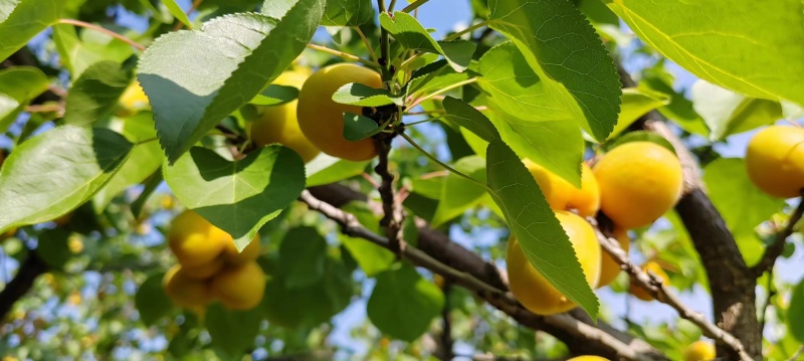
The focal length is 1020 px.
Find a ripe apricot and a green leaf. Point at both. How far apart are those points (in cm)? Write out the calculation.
Ripe apricot: at (538, 284), depth: about 44.1 cm
Green leaf: at (537, 226), depth: about 39.1 cm
Gap in the image plane: about 2.8 cm
Depth gap = 44.1 - 39.1 = 5.0 cm
Straight-line distance = sqrt(gap in the image plane^2 + depth gap^2) = sqrt(2.8^2 + 5.0^2) = 5.7 cm
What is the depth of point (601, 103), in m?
0.369
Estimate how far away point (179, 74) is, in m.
0.337
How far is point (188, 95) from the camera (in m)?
0.329
